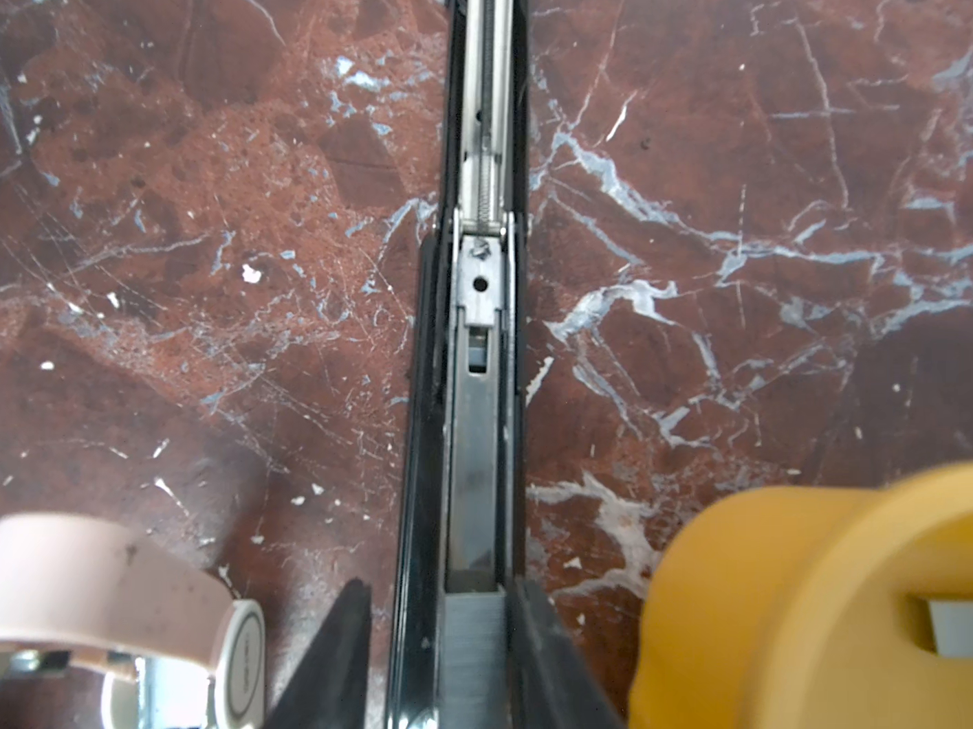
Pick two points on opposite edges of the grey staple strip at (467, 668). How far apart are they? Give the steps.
True span: about 1.3 cm
Edges: (439, 668), (505, 668)
Apparent span = 505 - 439 = 66 px
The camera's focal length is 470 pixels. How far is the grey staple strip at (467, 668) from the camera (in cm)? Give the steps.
Depth = focal length * true span / apparent span = 470 * 1.3 / 66 = 9.3 cm
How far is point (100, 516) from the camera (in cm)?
13.3
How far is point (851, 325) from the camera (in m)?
0.145
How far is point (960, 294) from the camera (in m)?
0.147
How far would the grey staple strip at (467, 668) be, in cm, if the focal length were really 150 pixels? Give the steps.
Depth = focal length * true span / apparent span = 150 * 1.3 / 66 = 3.0 cm
